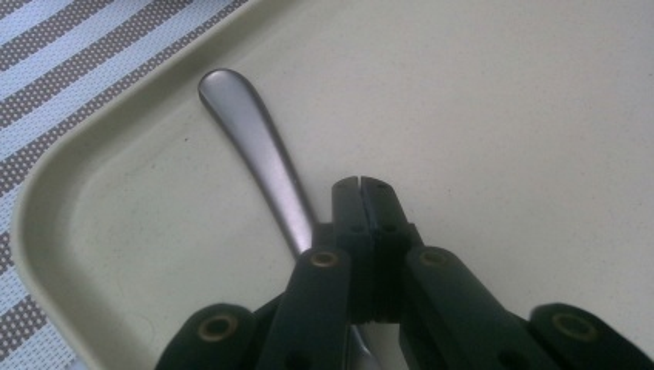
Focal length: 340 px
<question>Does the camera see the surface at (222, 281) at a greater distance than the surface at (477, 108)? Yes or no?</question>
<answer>No</answer>
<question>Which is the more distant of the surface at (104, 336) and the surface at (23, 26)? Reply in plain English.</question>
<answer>Looks like the surface at (23, 26).</answer>
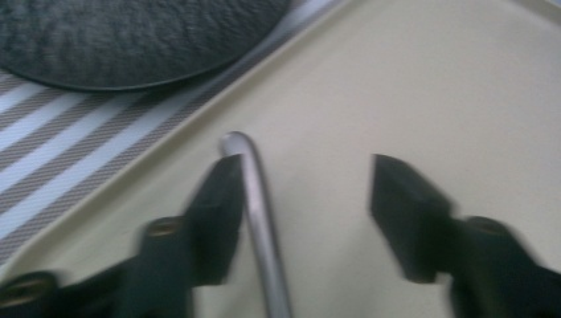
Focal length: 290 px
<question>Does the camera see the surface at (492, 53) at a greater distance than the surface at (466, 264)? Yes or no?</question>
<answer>Yes</answer>
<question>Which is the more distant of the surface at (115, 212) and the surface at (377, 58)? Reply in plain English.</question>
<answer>Looks like the surface at (377, 58).</answer>
